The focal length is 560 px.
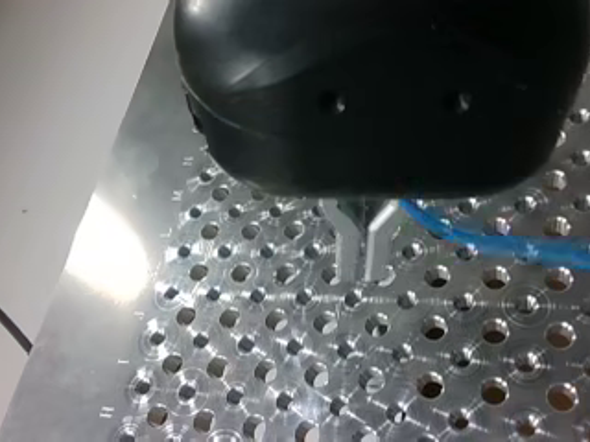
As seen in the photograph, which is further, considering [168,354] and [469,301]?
[168,354]

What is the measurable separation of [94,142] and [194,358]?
133.7cm

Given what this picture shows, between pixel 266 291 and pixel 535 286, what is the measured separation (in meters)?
0.101

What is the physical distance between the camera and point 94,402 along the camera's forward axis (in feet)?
0.739

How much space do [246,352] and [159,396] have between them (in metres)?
0.038

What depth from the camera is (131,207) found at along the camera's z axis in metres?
0.274

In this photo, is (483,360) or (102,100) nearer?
(483,360)

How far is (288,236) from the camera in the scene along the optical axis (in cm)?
23.6

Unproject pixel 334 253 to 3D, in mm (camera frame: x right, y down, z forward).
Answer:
(16, 13, 223)

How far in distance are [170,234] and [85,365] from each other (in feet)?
0.214

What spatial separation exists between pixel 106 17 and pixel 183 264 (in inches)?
65.29

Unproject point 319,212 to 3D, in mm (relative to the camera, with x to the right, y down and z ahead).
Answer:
(11, -4, 237)

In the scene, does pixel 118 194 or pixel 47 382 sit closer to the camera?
pixel 47 382

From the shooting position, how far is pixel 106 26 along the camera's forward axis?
1677mm

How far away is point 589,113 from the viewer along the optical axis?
217mm

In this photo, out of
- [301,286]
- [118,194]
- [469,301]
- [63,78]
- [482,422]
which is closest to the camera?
[482,422]

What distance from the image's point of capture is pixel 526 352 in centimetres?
18.0

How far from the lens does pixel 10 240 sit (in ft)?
4.481

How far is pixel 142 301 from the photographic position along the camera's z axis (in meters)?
0.243

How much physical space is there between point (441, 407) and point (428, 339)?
0.023m

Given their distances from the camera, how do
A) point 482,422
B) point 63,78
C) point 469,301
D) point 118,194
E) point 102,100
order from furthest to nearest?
1. point 63,78
2. point 102,100
3. point 118,194
4. point 469,301
5. point 482,422

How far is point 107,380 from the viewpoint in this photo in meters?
0.228

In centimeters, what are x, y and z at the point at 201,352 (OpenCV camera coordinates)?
(-3.6, 5.2, 22.0)
